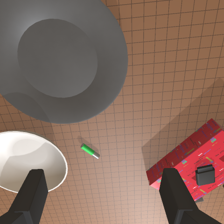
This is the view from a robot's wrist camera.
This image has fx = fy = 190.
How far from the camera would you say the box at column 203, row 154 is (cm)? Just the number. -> 35.9
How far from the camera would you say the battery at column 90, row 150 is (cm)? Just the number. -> 38.0
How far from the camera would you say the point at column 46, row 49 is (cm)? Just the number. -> 28.2
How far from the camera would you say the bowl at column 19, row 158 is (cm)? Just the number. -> 38.9
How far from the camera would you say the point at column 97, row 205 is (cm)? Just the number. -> 48.8
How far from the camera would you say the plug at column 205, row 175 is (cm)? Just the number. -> 37.4
